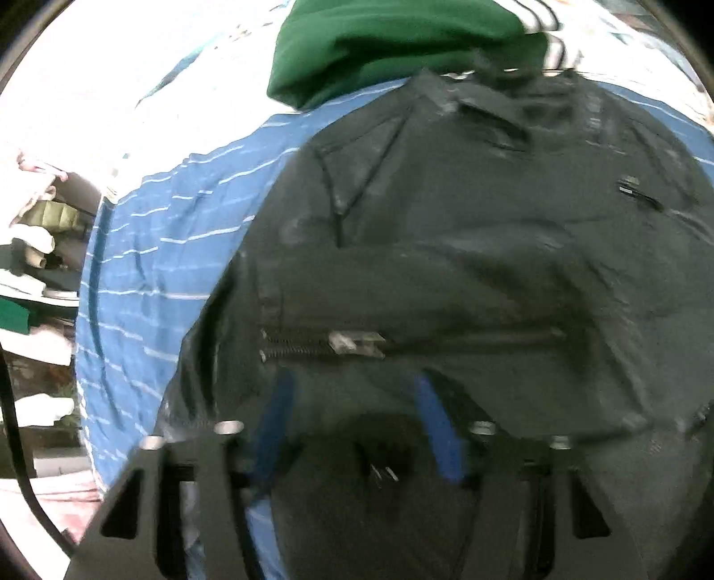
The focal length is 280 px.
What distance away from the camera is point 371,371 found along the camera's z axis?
0.396ft

